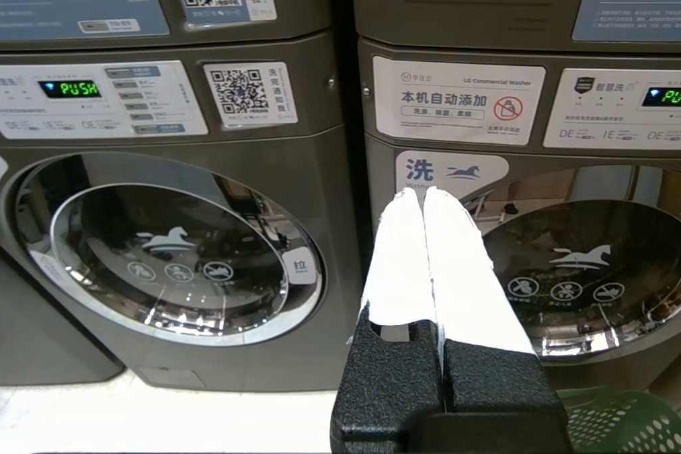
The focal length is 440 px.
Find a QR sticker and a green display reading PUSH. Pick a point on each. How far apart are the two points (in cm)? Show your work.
QR sticker: pixel (251, 85), depth ~ 54.9 cm
Green display reading PUSH: pixel (80, 88), depth ~ 54.2 cm
Difference in the image plane ~ 21.3 cm
Depth difference = 54.9 - 54.2 = 0.7 cm
Distance = sqrt(difference in the image plane**2 + depth difference**2) = sqrt(21.3**2 + 0.7**2) = 21.3 cm
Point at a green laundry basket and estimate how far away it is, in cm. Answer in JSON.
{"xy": [621, 421], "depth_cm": 102.4}
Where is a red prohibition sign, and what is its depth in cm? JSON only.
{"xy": [507, 107], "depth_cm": 52.6}
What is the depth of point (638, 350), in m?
0.931
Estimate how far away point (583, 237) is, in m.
0.708
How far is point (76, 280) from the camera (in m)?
0.852
